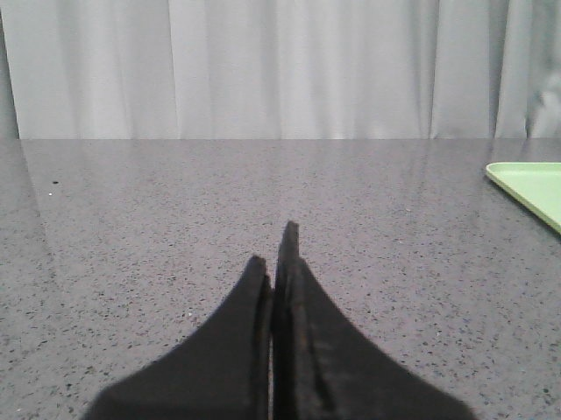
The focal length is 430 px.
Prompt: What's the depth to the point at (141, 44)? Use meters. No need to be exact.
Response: 0.71 m

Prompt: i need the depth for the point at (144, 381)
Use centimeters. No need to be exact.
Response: 6 cm

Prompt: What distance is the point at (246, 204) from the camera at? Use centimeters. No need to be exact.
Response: 46 cm

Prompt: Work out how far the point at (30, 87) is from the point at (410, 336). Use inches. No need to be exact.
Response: 29 in

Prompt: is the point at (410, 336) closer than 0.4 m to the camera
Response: yep

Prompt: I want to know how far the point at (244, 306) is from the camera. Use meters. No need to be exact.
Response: 0.09 m

